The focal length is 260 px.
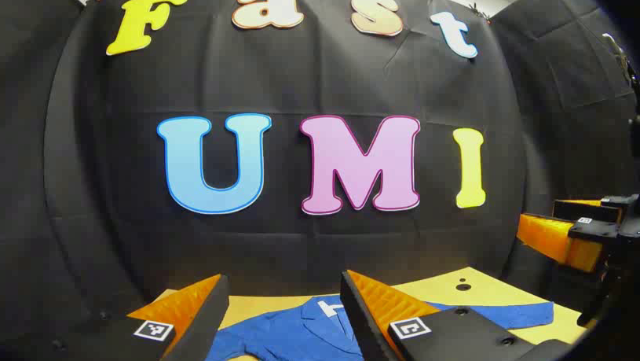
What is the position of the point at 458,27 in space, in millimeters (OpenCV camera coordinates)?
(622, -703, 751)

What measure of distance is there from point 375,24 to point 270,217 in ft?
2.61

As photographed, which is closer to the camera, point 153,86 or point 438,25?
point 153,86

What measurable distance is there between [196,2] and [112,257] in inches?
42.38

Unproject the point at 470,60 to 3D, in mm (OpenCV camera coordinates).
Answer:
(646, -533, 784)

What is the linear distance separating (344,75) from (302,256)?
2.020 ft

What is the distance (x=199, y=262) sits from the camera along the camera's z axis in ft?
2.15

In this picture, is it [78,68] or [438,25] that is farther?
[438,25]

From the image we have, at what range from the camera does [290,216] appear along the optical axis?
683mm

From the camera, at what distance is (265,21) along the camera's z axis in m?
0.63

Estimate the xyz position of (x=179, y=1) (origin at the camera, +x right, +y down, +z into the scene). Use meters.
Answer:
(-0.467, -0.728, 0.567)

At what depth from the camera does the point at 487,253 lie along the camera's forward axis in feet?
2.63

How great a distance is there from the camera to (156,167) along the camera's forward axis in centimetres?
60.6

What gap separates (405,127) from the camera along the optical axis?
0.72m

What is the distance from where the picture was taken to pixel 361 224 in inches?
28.04

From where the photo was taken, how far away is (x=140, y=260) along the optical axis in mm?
622

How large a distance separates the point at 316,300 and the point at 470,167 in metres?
0.70

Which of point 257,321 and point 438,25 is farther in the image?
point 438,25

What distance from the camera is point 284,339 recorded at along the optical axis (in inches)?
18.71

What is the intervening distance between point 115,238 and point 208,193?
0.40 metres

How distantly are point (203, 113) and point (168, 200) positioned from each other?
30.0 centimetres
